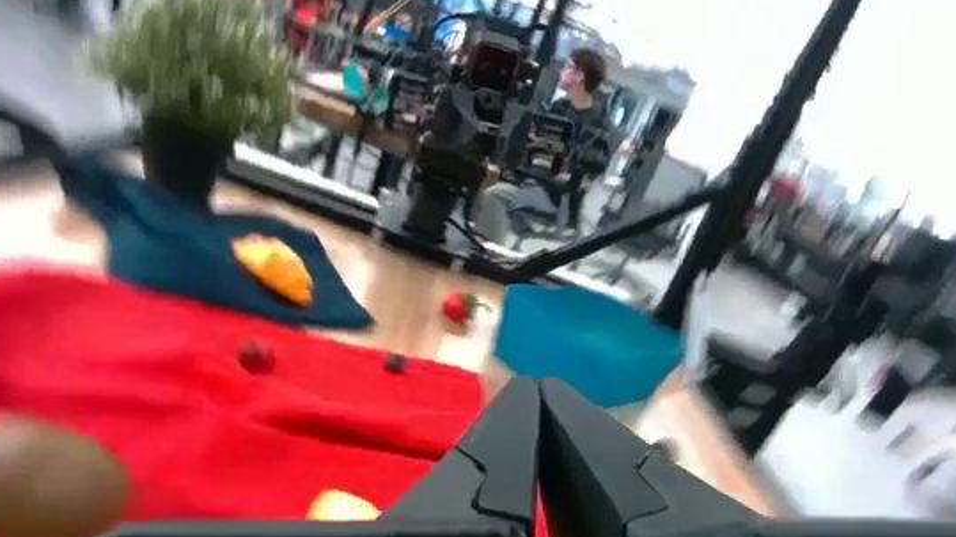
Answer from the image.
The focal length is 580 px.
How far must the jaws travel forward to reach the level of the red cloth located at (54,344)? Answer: 8.4 in
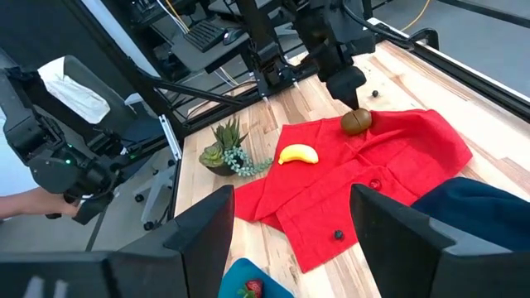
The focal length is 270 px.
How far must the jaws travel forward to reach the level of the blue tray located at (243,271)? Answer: 9.3 in
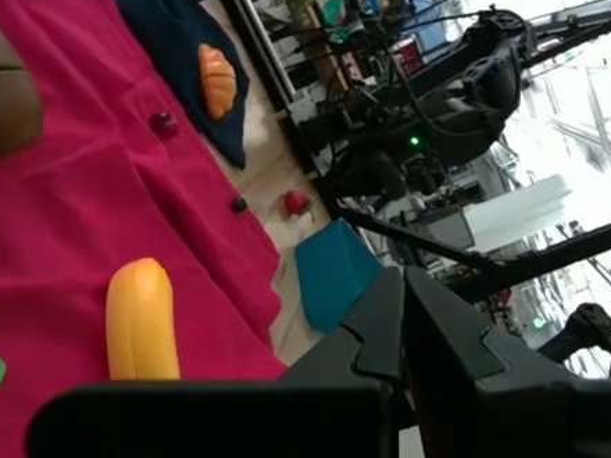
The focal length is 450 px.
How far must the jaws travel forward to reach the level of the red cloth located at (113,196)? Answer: 6.7 in
